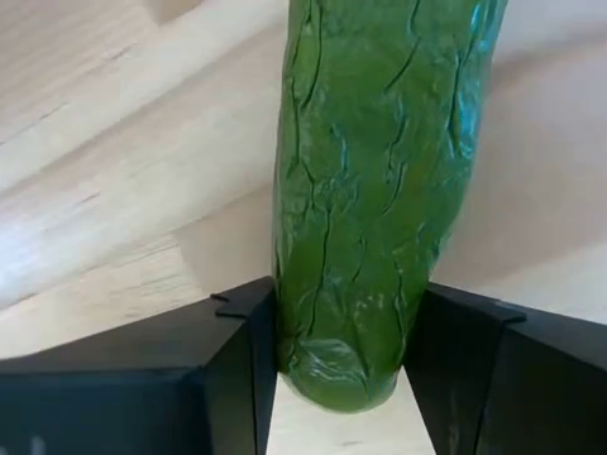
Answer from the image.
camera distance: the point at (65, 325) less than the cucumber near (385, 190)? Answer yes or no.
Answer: No.
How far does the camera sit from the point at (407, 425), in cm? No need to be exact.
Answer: 12 centimeters.
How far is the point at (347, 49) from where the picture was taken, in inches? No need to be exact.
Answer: 3 inches.
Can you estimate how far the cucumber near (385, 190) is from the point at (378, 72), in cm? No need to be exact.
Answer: 2 centimeters.
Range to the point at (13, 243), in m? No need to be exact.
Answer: 0.12 meters.
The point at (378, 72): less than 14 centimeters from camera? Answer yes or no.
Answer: Yes.
